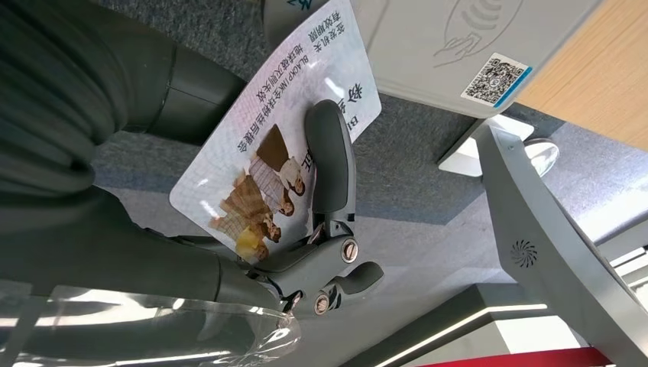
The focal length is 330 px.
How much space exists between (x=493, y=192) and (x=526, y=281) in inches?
13.24

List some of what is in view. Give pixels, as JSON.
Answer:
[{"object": "ID card", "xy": [260, 145]}]

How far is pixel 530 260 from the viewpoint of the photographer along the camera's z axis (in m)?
1.067

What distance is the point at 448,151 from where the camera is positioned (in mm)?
1304

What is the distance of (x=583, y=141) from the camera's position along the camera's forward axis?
140.5cm

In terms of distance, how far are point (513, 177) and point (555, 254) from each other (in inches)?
11.70

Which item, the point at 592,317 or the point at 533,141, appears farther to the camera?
the point at 533,141

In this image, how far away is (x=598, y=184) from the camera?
1.681 metres

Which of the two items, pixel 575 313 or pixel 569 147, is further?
pixel 569 147

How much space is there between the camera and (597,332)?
0.871 m

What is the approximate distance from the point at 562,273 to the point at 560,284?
1.26 inches

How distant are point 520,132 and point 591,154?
0.450 meters

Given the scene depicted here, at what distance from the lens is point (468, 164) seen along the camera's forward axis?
4.468ft

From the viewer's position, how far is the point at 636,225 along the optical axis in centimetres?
210.7

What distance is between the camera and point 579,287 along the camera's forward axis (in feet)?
3.018

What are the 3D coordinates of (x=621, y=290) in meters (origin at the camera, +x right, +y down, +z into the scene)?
(0.922, 0.316, 1.006)

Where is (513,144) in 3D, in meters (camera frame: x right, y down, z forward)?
(0.772, -0.174, 1.320)
